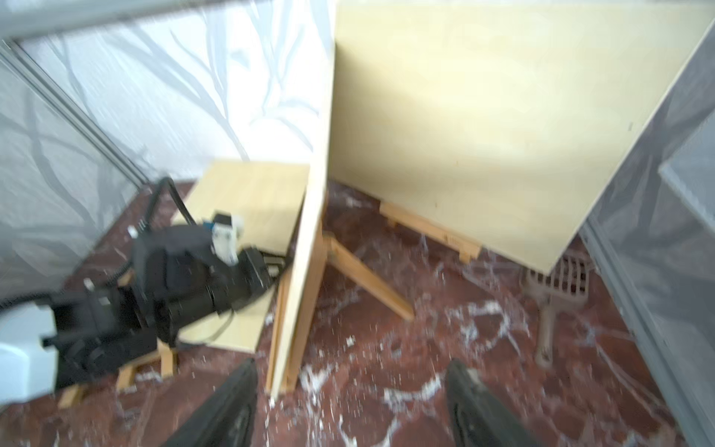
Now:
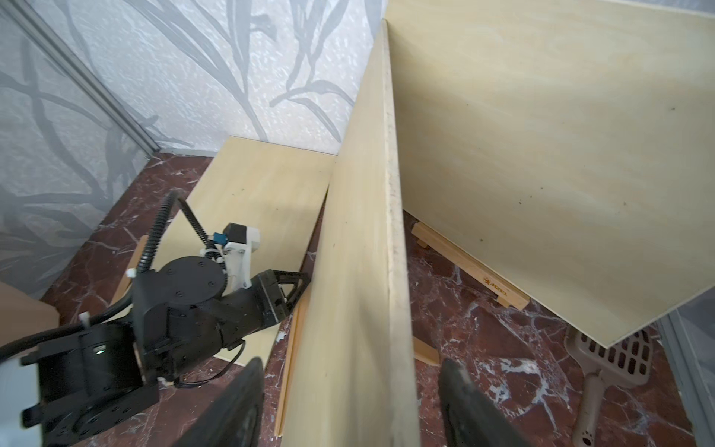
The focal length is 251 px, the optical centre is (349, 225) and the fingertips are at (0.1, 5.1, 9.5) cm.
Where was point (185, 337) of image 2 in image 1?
[180, 288]
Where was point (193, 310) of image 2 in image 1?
[186, 257]
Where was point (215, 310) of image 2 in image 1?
[206, 259]
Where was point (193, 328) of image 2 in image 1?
[187, 279]
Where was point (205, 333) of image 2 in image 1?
[197, 288]
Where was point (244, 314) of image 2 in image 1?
[233, 280]
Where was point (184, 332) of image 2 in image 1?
[179, 282]
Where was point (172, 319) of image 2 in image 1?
[169, 267]
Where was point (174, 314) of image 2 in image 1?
[170, 261]
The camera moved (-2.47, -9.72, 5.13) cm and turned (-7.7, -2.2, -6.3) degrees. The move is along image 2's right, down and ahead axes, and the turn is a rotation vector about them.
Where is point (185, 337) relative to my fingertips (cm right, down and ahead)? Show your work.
In image 1: (180, 288)
Lens distortion: small
Without the rotation = (180, 288) rotated by (7.7, 2.2, 6.3) degrees = (193, 235)
Shift in y = 235 − 337 = -102 px
Pixels from centre = 235 − 225 = 10 px
Depth = (focal length × move down − pixels from centre × move ahead) / shift = (251 × (-9.72) − 10 × 5.13) / (-102) = (-2439.72 − 51.3) / (-102) = -2491.02 / (-102) = 24.4 cm
Right of the camera ≈ -15.9 cm
Down from the camera ≈ 10.2 cm
Offset = (right, down, depth) − fingertips = (-15.9, 10.2, 24.4) − (0.1, 5.1, 9.5) = (-16.0, 5.1, 14.9) cm
Between the fingers? no
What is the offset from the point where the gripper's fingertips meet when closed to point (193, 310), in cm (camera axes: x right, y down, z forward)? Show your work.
In image 1: (186, 257)
Lens distortion: small
Without the rotation = (186, 257) rotated by (7.7, 2.2, 6.3) degrees = (199, 206)
Shift in y = 206 − 310 = -104 px
Pixels from centre = 206 − 225 = -19 px
Depth = (focal length × move down − pixels from centre × move ahead) / shift = (251 × (-9.72) − (-19) × 5.13) / (-104) = (-2439.72 − (-97.47)) / (-104) = -2342.25 / (-104) = 22.5 cm
Right of the camera ≈ -14.0 cm
Down from the camera ≈ 7.1 cm
Offset = (right, down, depth) − fingertips = (-14.0, 7.1, 22.5) − (0.1, 5.1, 9.5) = (-14.1, 2.0, 13.0) cm
Between the fingers? no
